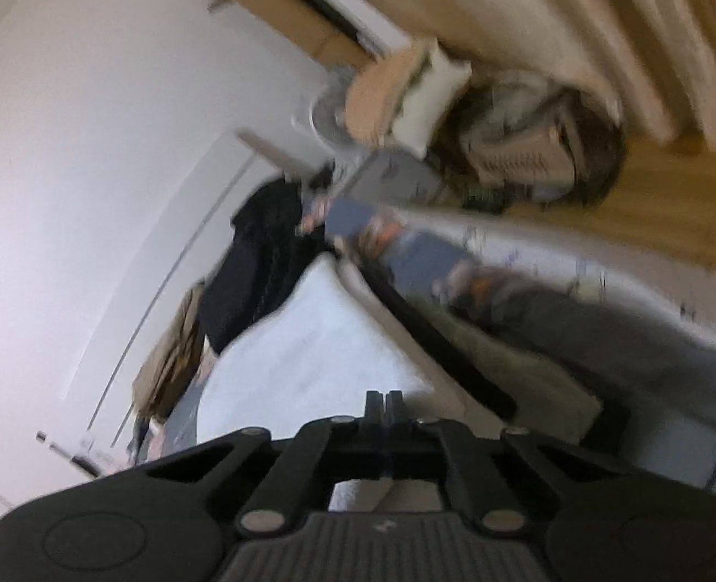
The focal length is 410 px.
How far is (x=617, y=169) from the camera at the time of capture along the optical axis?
90.2 cm

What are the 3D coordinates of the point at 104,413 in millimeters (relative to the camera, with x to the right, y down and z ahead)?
(-1340, 624, 1790)

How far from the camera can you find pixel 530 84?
0.903m

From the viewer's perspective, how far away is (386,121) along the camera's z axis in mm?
1144

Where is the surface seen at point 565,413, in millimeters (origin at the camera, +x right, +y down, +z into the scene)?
(122, 72, 214)

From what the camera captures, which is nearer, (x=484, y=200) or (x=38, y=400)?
(x=484, y=200)

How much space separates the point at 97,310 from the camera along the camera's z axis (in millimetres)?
1691

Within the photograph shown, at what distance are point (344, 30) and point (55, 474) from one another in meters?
2.841

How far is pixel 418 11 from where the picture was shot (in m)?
1.018

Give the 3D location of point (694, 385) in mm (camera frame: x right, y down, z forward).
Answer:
(217, 60, 195)

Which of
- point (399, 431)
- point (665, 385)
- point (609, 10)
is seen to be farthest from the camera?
point (609, 10)

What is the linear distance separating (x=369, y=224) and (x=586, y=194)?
21.99 inches

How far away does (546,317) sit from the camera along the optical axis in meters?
0.352

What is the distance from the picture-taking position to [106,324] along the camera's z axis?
5.590 feet

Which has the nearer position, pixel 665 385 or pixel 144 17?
pixel 665 385

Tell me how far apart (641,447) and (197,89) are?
1.942 meters

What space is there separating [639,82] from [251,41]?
1.605m

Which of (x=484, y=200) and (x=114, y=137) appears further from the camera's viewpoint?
(x=114, y=137)

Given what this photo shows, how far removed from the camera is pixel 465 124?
1.131 metres

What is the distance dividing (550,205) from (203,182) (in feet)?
4.574

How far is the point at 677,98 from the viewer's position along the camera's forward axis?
1.976 feet

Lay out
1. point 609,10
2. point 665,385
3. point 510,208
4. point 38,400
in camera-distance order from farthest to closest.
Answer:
1. point 38,400
2. point 510,208
3. point 609,10
4. point 665,385

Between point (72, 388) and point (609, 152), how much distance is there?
8.083 feet
